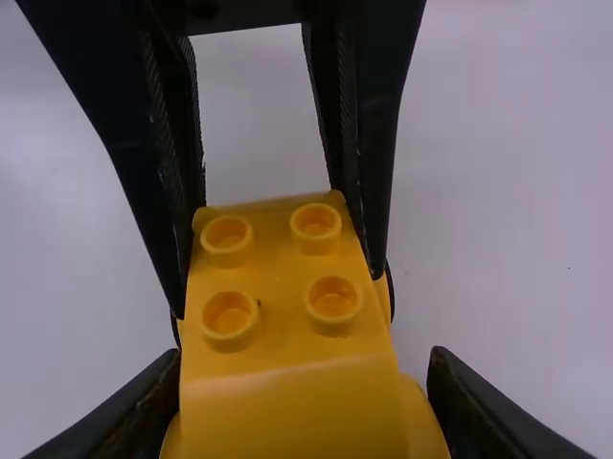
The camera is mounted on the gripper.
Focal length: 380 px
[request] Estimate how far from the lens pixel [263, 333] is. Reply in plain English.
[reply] The estimated depth of pixel [263, 333] from the camera is 68 mm.
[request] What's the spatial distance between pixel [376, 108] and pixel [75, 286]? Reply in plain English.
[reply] Measured point to point, pixel [376, 108] and pixel [75, 286] are 125 mm apart.
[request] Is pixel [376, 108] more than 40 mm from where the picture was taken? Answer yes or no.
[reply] Yes.
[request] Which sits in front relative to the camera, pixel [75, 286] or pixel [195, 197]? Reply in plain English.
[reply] Of pixel [195, 197] and pixel [75, 286], the one nearer the lens is pixel [195, 197].
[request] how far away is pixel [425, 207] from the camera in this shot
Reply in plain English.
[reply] From the viewpoint of this photo, pixel [425, 207] is 157 mm away.
